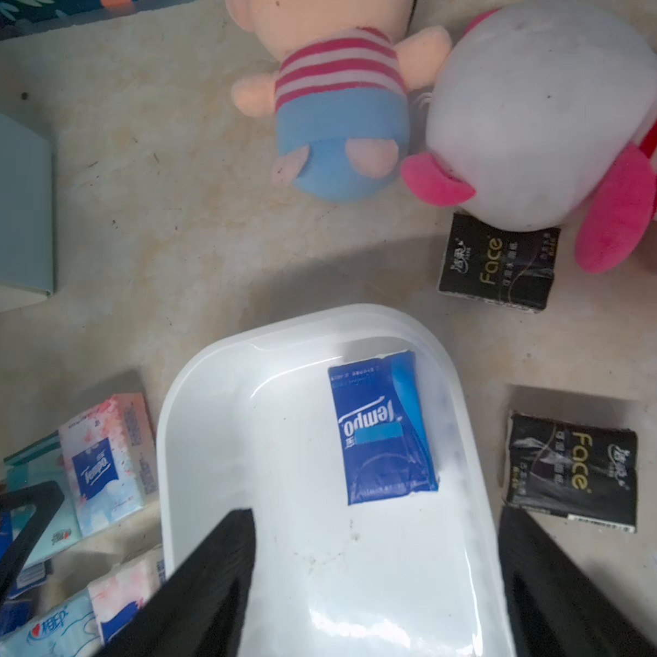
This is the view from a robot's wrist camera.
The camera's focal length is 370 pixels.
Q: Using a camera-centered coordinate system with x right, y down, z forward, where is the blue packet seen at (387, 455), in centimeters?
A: (1.5, 6.7, 20.0)
